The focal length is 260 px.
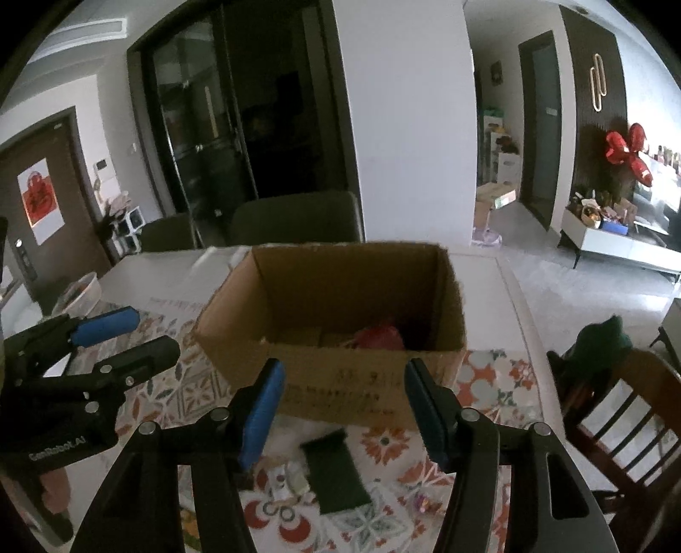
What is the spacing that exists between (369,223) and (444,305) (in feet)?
3.943

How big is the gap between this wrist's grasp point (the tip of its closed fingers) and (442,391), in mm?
53

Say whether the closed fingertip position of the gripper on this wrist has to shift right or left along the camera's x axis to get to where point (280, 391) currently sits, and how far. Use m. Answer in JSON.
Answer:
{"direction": "left", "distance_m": 0.030}

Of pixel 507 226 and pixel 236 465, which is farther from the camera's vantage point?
pixel 507 226

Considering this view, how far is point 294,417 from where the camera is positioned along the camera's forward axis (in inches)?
11.40

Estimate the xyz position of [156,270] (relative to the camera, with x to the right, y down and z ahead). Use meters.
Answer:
(-0.612, -0.073, 0.694)

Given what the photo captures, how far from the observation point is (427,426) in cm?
8.4

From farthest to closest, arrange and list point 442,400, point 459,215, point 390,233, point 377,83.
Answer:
point 390,233, point 459,215, point 377,83, point 442,400

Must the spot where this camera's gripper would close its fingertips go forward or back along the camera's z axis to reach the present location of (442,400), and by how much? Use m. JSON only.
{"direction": "back", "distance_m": 0.044}

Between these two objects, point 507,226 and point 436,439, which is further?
point 507,226

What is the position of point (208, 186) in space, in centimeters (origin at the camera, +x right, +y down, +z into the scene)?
(-96.5, -75.6, 156.7)

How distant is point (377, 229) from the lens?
140.7 cm

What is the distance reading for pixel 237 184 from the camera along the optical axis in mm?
1523

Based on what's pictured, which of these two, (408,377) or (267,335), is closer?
(408,377)

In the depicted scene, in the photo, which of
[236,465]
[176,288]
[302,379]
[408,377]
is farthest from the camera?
[176,288]

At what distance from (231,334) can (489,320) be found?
0.367m

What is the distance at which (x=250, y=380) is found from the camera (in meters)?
0.239

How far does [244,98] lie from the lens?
1.157 m

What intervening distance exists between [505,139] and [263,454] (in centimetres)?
383.7

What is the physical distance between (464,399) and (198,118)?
1.943 meters

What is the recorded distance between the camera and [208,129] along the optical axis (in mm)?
1289

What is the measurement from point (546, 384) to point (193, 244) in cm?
97.7

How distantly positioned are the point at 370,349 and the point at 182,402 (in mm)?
323

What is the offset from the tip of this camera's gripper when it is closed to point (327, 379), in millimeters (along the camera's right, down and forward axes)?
(-15, 33, 73)

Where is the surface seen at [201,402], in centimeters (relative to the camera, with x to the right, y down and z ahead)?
(-20.8, 15.9, 31.5)

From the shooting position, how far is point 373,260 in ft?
0.956

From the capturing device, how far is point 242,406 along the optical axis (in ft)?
0.272
